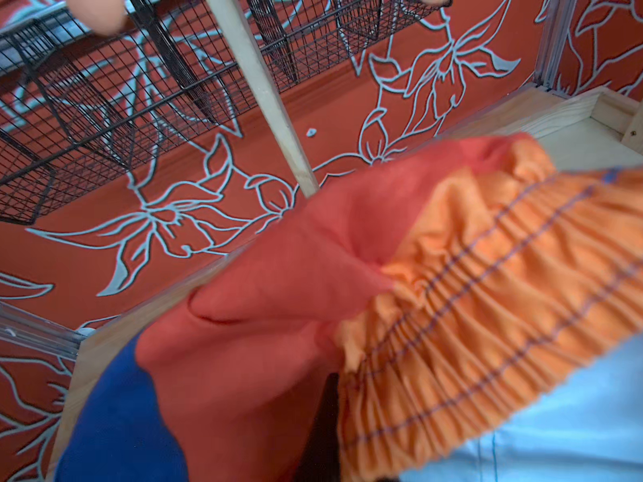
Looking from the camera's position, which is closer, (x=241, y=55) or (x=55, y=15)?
(x=241, y=55)

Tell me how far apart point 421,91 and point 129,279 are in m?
0.684

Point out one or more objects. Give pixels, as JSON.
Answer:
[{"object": "orange waistband", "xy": [496, 292]}]

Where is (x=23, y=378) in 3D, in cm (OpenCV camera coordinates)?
(-49.6, 21.6, 50.5)

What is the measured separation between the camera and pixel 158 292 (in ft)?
1.983

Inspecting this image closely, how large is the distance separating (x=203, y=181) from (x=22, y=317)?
38.3cm

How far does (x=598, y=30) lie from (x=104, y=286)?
3.515ft

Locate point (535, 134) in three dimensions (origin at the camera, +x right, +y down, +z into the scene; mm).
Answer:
(401, -186, 467)

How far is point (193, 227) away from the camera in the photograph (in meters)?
0.551

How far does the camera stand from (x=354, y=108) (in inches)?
19.97

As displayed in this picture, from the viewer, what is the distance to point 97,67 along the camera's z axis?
35.4 cm

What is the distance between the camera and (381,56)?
46.5 centimetres

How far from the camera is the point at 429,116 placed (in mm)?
570

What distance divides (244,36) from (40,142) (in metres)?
0.358

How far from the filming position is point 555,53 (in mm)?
552

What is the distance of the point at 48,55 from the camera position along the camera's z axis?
0.324 metres

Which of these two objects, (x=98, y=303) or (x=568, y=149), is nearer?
(x=568, y=149)

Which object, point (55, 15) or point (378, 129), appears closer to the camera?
point (55, 15)
